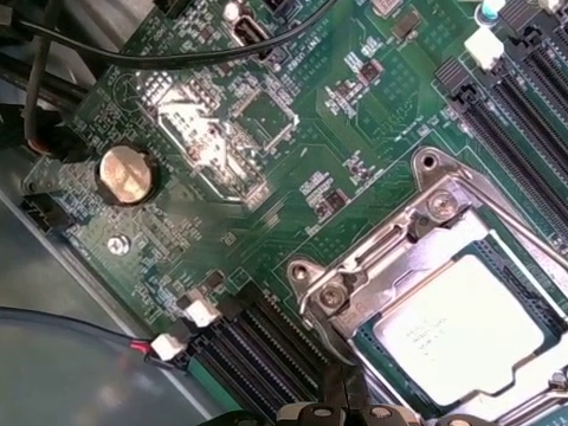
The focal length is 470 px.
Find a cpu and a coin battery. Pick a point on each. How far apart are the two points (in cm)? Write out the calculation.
Cpu: at (459, 330), depth ≈ 15.1 cm
Coin battery: at (124, 175), depth ≈ 16.4 cm
Gap across the image ≈ 12.6 cm
Depth gap = 16.4 - 15.1 = 1.3 cm
Straight-line distance = √(gap across the image² + depth gap²) = √(12.6² + 1.3²) = 12.7 cm
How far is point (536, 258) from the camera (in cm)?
14.5
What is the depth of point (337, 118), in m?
0.150
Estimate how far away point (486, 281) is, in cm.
14.6
